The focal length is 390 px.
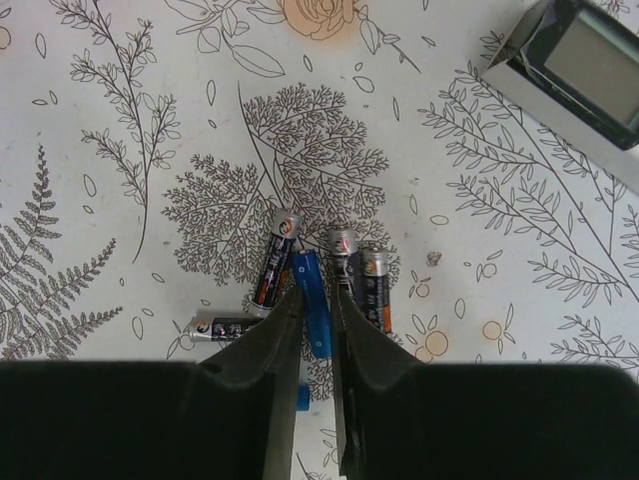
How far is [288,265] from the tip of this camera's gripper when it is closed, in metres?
0.016

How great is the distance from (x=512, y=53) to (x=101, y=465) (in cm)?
14.6

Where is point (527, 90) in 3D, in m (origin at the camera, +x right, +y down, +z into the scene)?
(0.070, -0.052, 0.132)

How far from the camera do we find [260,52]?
142mm

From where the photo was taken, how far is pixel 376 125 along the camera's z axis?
148 mm

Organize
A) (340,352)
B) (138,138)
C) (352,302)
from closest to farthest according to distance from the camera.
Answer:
(340,352), (352,302), (138,138)

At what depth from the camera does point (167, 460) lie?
0.098 ft

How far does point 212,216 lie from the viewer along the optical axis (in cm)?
15.3

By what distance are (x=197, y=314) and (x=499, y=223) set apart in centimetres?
12.8

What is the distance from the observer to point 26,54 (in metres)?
0.140

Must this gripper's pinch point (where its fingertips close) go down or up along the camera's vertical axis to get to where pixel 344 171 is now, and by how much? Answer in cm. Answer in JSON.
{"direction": "up", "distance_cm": 4.7}

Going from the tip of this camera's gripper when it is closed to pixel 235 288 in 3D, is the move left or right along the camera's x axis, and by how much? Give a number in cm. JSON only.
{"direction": "left", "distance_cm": 3.3}

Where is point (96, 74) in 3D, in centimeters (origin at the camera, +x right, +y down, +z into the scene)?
(-8.2, -6.2, 14.2)

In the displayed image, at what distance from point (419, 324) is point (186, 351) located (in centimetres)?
9.8

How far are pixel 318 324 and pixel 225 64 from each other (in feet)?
0.339

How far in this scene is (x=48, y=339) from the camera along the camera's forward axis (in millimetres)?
161

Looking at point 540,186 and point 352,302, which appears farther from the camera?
point 540,186

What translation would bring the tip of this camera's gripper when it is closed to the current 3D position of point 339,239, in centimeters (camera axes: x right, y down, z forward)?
(0.9, -2.1, 0.2)

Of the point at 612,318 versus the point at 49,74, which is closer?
the point at 49,74

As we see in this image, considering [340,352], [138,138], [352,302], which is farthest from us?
[138,138]

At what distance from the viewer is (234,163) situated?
0.490 ft

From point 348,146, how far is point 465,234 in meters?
0.058

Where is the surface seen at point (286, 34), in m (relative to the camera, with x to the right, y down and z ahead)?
(-0.012, -0.076, 0.141)

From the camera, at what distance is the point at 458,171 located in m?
0.152

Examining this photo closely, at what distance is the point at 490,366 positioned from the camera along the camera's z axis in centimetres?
3.4

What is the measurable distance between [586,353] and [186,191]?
0.594 ft
